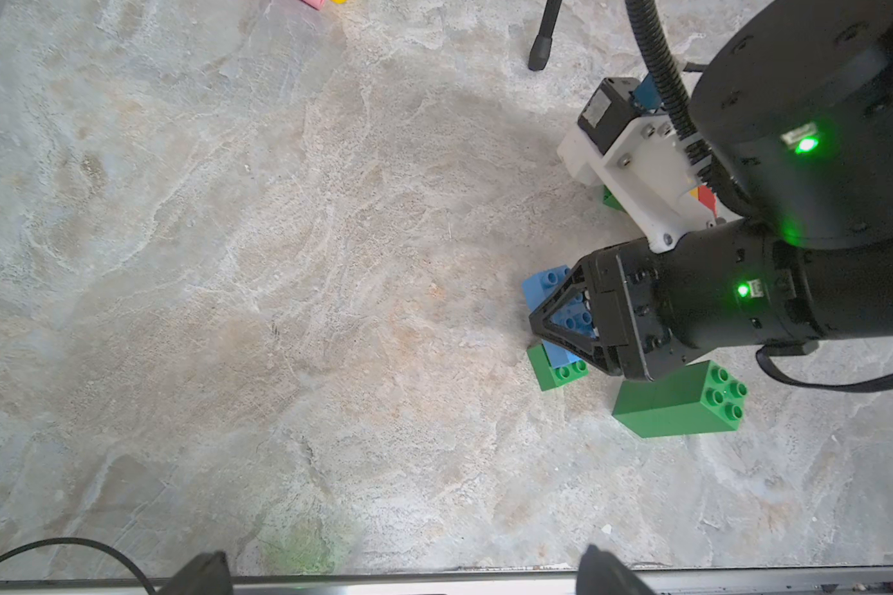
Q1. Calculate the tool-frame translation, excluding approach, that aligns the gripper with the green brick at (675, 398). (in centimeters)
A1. The sideways and vertical offset from the gripper's axis to the green brick at (675, 398) is 18.1 cm right and 8.3 cm down.

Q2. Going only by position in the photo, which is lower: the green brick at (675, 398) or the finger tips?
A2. In the photo, the finger tips appear lower than the green brick at (675, 398).

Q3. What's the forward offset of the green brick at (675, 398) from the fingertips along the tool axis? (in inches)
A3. Ignoring sideways offset, the green brick at (675, 398) is ahead of the fingertips along the gripper's axis by 6.8 in.

